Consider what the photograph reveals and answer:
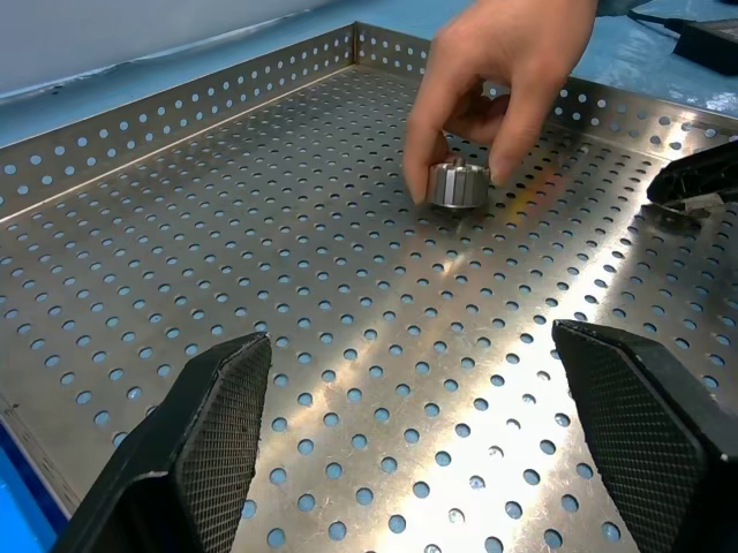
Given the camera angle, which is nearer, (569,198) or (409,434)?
(409,434)

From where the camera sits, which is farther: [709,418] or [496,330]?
[496,330]

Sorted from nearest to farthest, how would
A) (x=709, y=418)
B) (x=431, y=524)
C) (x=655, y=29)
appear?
(x=709, y=418)
(x=431, y=524)
(x=655, y=29)

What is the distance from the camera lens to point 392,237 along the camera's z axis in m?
0.286

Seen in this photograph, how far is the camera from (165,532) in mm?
63

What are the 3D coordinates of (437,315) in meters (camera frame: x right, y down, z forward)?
(0.036, 0.019, 0.242)

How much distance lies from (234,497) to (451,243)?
224 millimetres

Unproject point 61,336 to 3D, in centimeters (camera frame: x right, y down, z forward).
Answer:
(-15.7, 2.9, 22.9)

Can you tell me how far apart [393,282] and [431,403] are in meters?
0.077

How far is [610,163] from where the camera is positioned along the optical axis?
35.1 cm

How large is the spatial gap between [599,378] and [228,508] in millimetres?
71

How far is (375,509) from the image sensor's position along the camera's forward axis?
0.173 metres

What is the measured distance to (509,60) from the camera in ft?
0.818

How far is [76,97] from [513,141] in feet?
1.321

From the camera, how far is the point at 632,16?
611mm

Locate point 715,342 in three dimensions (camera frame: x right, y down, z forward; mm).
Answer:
(178, 33, 231)

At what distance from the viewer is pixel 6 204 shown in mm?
285

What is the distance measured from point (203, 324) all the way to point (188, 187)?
0.411 feet

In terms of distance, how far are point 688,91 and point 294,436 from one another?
1.711 ft

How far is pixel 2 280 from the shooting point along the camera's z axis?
0.834 ft

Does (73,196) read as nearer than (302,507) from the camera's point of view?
No

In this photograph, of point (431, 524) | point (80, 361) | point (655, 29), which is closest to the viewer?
point (431, 524)

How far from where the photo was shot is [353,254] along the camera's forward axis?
27.5 cm
